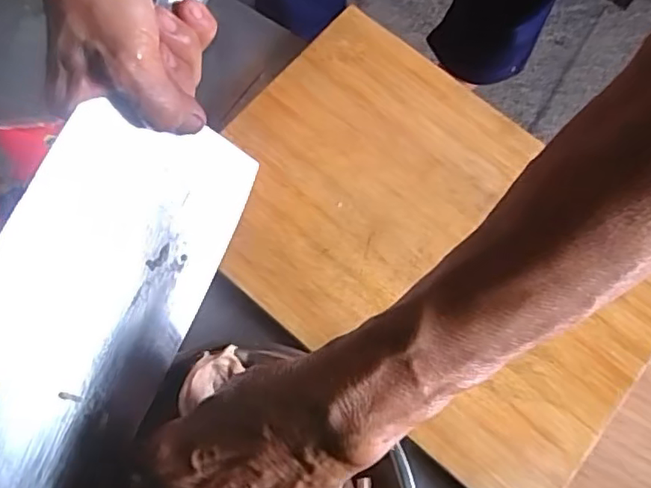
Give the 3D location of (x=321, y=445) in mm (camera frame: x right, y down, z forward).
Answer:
(-2, 80, 239)

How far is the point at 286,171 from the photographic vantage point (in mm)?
427

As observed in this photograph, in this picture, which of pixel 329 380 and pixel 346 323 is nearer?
pixel 329 380

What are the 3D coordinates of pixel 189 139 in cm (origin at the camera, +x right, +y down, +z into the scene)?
(-7.4, -5.7, 31.8)

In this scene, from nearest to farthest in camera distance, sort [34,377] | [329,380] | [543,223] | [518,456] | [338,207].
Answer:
[543,223]
[329,380]
[34,377]
[518,456]
[338,207]

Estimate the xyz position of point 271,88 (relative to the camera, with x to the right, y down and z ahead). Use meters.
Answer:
(-0.041, -0.118, 0.445)

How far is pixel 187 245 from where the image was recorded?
1.058ft

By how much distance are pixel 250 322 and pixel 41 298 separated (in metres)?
0.155

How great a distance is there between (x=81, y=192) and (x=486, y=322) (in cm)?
19.8

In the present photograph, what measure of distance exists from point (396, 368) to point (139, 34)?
18.4cm

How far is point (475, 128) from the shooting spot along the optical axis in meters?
0.445

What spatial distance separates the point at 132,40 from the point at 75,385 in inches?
6.60

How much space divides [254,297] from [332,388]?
0.171m

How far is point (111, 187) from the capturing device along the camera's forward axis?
296 mm

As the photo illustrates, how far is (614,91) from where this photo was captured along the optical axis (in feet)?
0.708

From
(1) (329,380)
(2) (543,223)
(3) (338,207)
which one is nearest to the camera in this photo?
(2) (543,223)

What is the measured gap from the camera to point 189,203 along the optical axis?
32.2cm

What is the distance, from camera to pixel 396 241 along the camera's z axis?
1.367 feet

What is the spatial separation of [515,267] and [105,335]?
0.203 meters

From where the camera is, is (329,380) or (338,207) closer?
(329,380)

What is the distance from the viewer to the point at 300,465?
0.249m

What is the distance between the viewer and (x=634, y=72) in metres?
0.213

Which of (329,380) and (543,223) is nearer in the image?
(543,223)
